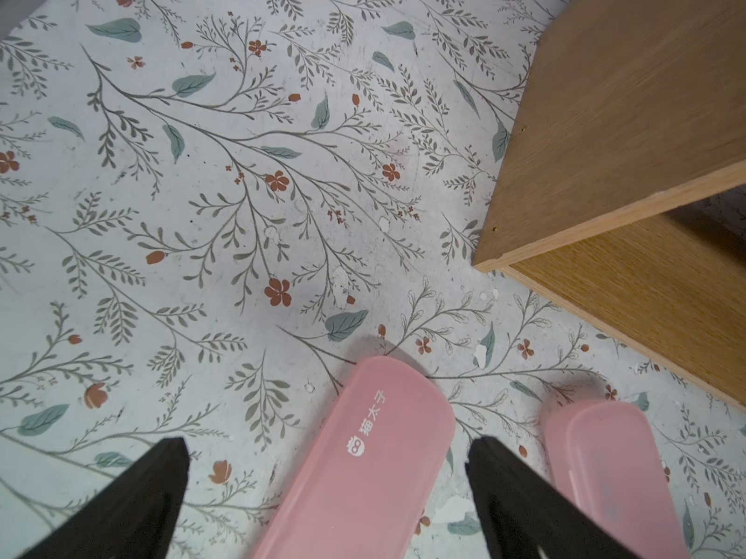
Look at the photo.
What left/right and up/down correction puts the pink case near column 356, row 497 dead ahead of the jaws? right: 11 millimetres, then down: 98 millimetres
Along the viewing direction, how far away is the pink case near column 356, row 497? approx. 178 millimetres
